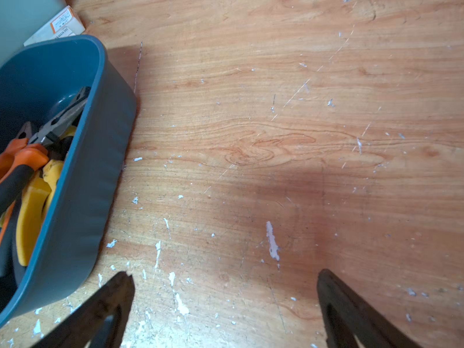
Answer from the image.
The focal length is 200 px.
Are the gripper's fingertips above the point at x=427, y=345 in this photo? Yes.
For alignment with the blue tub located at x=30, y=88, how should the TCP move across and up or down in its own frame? 9.9 inches to the left, then 2.5 inches up.
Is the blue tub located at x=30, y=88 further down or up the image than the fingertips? Up.
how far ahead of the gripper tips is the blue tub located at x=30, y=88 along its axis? 8.0 inches.
